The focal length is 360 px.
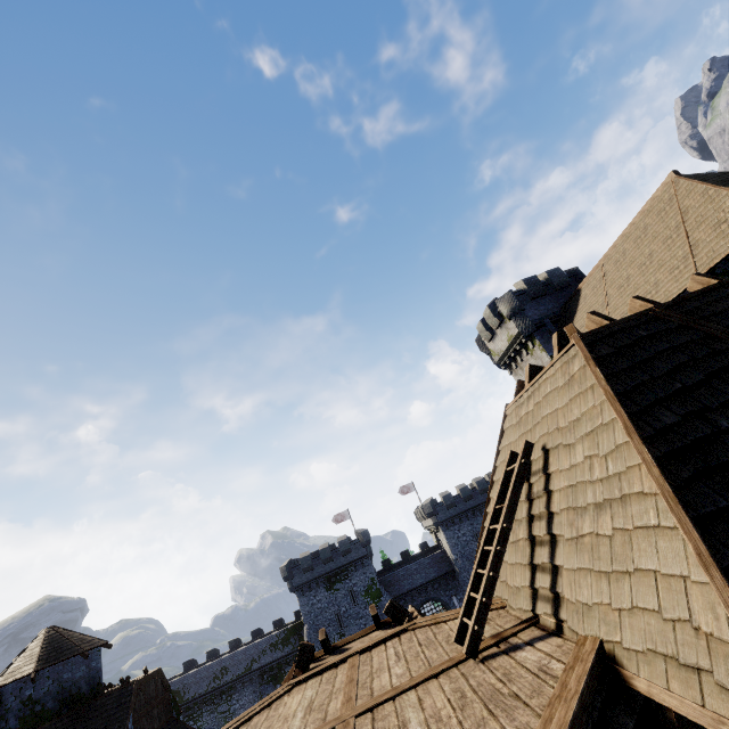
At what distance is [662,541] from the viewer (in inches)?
122

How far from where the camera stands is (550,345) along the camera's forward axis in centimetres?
2722

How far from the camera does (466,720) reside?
3430mm

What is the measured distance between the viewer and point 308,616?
4378 cm

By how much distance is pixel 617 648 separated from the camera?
3385mm

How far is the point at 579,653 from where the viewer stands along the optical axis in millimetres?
3609

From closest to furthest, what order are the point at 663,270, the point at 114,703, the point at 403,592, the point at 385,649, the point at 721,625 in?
the point at 721,625, the point at 385,649, the point at 663,270, the point at 114,703, the point at 403,592

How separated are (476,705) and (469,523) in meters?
49.7

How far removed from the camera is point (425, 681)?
15.1 ft

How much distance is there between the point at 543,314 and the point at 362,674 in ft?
89.9

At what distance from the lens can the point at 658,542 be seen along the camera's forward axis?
10.3 ft

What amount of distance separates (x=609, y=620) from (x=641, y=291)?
66.7 ft

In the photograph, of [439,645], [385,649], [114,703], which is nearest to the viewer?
[439,645]

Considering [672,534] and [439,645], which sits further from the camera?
[439,645]

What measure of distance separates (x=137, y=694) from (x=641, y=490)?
31211mm

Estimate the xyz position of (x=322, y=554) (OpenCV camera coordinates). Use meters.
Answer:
(-5.23, 23.85, 45.84)

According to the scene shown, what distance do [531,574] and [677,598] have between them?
9.27 ft

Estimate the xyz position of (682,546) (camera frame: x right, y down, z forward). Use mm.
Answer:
(2516, 1436, 2881)

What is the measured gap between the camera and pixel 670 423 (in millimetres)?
3709

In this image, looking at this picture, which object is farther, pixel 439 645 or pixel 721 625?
pixel 439 645

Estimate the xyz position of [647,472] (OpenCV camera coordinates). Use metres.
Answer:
(2.57, 0.98, 3.31)

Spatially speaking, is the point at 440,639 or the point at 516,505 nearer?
the point at 516,505

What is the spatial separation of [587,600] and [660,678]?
3.46 feet
